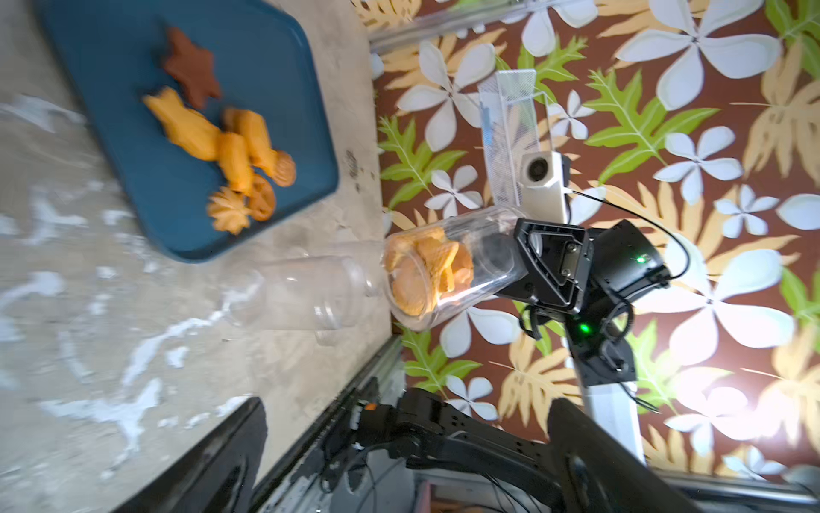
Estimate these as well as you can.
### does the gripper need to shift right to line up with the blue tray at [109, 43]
No.

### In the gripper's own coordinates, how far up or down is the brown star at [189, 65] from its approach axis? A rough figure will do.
Up 11 cm.

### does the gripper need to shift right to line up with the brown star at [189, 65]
No.

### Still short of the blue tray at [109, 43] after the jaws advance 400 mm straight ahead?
No.

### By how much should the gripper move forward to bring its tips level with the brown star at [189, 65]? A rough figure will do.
21 cm.

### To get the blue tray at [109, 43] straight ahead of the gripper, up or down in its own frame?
Up.

